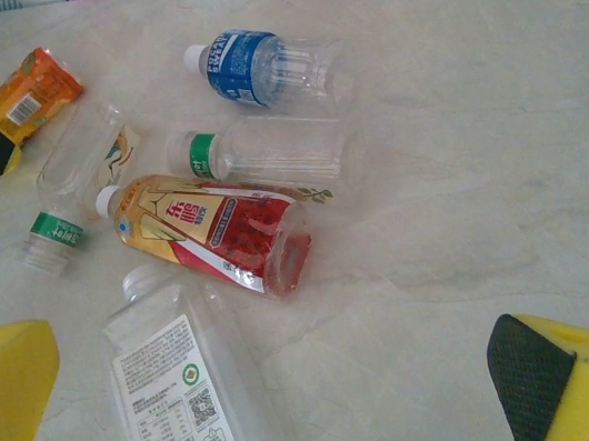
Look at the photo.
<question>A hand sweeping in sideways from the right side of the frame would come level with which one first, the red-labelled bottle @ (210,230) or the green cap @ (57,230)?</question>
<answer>the red-labelled bottle</answer>
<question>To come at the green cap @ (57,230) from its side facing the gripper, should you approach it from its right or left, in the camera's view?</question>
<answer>right</answer>
